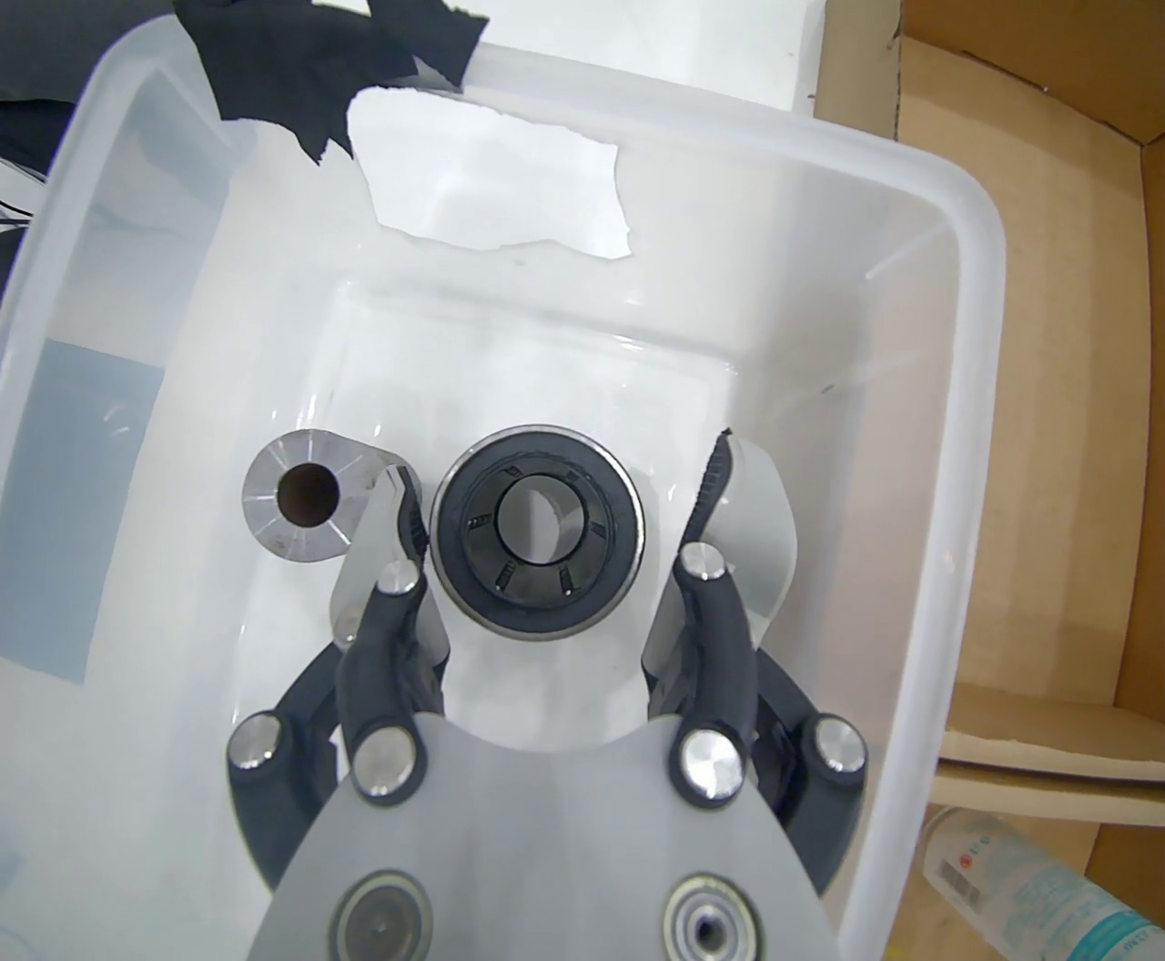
Q: From this photo, how wide is the round bearing at (x=483, y=569) (cm)?
A: roughly 5.0 cm
Q: Give me the depth of the round bearing at (x=483, y=569). [cm]
A: roughly 10.4 cm
Q: What's the distance between the short metal sleeve at (x=262, y=526) and the round bearing at (x=483, y=569) (cm)?
A: roughly 6.8 cm
